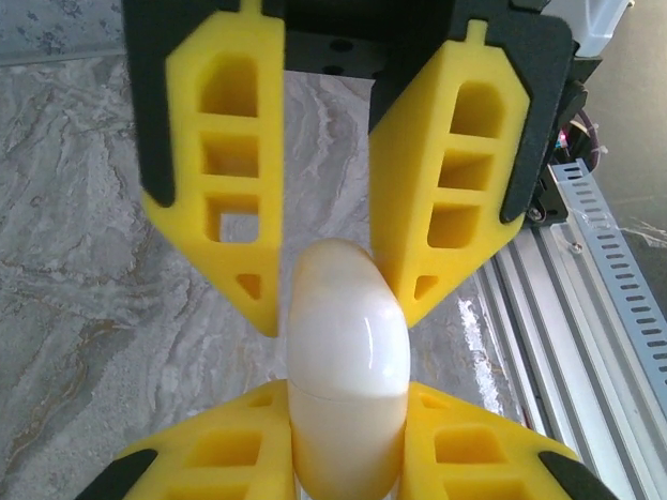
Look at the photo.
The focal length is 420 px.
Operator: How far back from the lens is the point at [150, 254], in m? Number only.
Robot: 0.421
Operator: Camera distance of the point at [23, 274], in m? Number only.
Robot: 0.414
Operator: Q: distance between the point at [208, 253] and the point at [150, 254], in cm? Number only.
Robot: 37.5
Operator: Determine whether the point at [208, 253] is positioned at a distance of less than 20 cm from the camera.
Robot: Yep.
